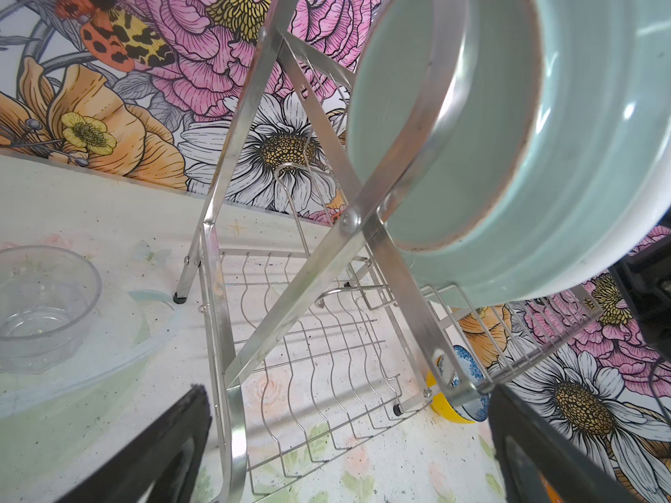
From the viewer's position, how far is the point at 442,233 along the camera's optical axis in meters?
0.14

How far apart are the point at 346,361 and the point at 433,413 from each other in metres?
0.20

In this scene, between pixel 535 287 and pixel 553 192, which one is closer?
pixel 553 192

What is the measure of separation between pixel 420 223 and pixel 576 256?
0.07 metres

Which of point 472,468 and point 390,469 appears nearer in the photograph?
point 390,469

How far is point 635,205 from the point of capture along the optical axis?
3.79 inches

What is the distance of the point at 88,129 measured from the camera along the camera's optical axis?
0.42 meters

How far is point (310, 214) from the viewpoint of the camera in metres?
0.68

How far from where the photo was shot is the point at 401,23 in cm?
15.4

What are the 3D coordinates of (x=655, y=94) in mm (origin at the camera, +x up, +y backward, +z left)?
(47, -83, -103)

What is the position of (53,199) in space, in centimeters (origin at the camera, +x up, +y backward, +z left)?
(6.4, -38.4, 36.4)

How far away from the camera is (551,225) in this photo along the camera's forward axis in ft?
0.36

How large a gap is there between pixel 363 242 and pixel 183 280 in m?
0.32

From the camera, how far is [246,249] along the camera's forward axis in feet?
1.69

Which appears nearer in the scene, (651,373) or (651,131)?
(651,131)

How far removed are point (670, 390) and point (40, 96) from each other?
1.09 m

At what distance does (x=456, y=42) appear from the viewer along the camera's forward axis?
0.09 meters
